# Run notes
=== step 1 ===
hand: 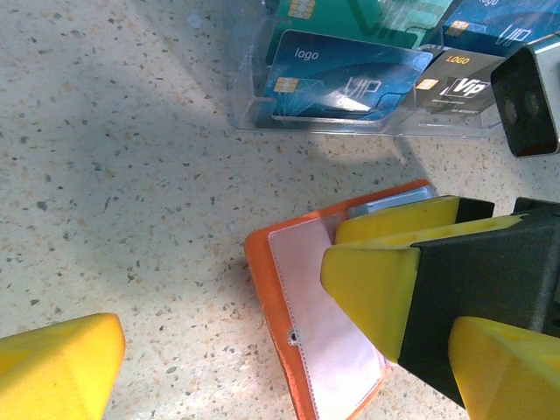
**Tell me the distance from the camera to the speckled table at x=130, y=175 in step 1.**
6.2 in

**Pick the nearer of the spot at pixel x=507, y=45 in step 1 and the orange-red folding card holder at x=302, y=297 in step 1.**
the orange-red folding card holder at x=302, y=297 in step 1

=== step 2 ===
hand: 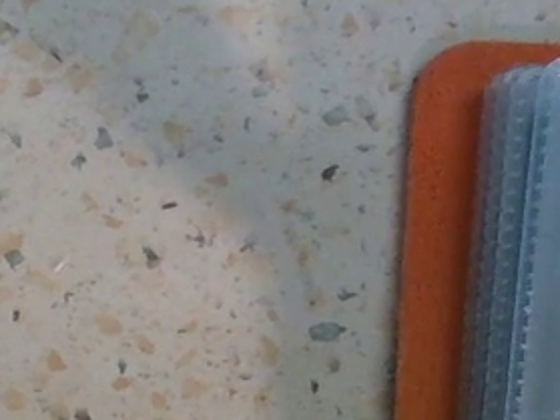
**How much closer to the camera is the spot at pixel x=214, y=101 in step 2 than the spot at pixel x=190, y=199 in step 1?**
2.8 in

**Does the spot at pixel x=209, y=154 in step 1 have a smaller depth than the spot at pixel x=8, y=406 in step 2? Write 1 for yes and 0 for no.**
0

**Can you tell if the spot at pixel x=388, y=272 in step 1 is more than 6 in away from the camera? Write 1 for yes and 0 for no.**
0

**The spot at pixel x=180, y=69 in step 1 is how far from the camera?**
6.8 in

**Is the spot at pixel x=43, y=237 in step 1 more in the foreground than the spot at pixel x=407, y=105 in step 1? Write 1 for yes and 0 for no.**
1

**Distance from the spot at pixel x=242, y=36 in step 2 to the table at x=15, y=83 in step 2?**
1.1 in

